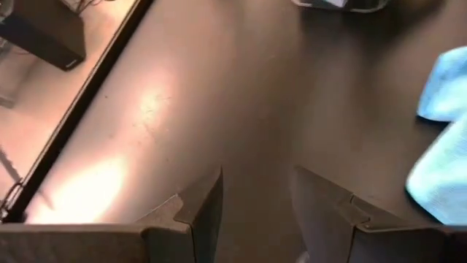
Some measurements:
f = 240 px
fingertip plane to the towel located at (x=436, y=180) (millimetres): 93
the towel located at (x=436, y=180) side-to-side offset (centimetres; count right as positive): 18
